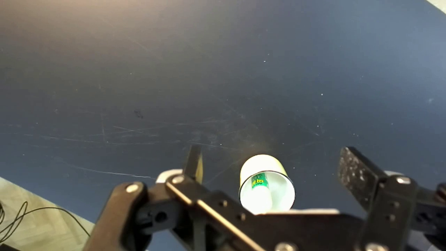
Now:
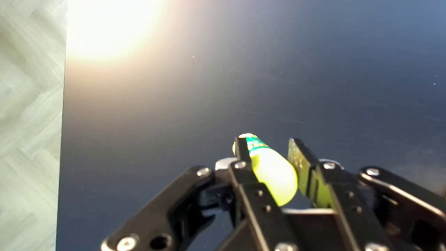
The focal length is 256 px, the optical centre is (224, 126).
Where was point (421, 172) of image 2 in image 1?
[230, 131]
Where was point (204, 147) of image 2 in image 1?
[54, 36]
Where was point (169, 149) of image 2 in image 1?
[21, 25]
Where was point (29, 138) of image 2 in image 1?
out of view
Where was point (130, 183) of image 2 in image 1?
out of view
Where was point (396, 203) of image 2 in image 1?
on the gripper
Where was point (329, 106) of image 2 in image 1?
[172, 44]
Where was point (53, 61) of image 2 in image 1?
out of view
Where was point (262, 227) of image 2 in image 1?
on the gripper
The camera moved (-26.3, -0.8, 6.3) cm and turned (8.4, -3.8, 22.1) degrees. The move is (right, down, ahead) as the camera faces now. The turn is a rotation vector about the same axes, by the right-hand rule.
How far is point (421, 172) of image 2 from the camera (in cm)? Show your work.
In image 1: (230, 131)
Lens distortion: small
Corrected for the turn = (230, 131) rotated by (-8.4, 3.8, -22.1) degrees = (256, 162)
Parallax in x = 256 - 421 = -165 px
Pixels from centre = 256 - 224 = 32 px
Depth = (focal length * move right - pixels from centre * move ahead) / parallax = (256 * (-26.3) - 32 * 6.3) / (-165) = (-6732.8 - 201.6) / (-165) = -6934.4 / (-165) = 42.0 cm
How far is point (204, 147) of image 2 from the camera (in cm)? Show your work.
In image 1: (54, 36)
Lens distortion: small
Corrected for the turn = (54, 36) rotated by (-8.4, 3.8, -22.1) degrees = (68, 140)
Parallax in x = 68 - 204 = -136 px
Pixels from centre = 68 - 224 = -156 px
Depth = (focal length * move right - pixels from centre * move ahead) / parallax = (256 * (-26.3) - (-156) * 6.3) / (-136) = (-6732.8 - (-982.8)) / (-136) = -5750 / (-136) = 42.3 cm
